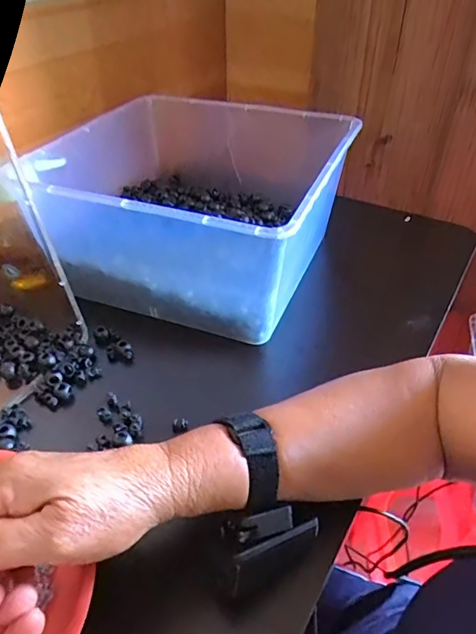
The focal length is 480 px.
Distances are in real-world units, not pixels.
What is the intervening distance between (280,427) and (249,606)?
14.5cm

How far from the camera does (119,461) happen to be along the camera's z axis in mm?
265

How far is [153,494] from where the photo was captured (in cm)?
26.0

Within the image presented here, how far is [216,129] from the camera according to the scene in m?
0.645

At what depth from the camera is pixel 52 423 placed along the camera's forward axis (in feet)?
1.379

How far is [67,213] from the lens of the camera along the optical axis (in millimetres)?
450

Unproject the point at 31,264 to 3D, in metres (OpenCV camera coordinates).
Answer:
(-0.228, -0.058, 0.535)

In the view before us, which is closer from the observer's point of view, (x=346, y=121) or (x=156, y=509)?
(x=156, y=509)

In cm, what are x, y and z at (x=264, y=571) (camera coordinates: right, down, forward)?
(2.0, 18.7, 35.5)

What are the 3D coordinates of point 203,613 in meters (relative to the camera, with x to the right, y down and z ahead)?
(-0.025, 0.214, 0.347)

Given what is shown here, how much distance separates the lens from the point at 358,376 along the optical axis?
348 mm

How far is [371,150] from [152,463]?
0.619 meters

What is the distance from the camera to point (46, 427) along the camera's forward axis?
0.416m

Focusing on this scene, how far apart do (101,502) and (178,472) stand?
0.046 metres

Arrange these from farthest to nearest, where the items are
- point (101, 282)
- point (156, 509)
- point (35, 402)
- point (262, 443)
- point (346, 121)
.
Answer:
point (346, 121) → point (101, 282) → point (35, 402) → point (262, 443) → point (156, 509)

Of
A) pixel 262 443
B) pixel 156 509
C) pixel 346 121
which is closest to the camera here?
pixel 156 509

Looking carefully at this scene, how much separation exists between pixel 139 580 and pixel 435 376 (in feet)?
0.855

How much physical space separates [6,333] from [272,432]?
310 millimetres

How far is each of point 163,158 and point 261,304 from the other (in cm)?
34.4

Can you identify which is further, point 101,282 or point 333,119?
point 333,119

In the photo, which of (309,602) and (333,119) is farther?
(333,119)

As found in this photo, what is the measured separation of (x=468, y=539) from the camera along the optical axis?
656 millimetres

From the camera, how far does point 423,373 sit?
0.338 m
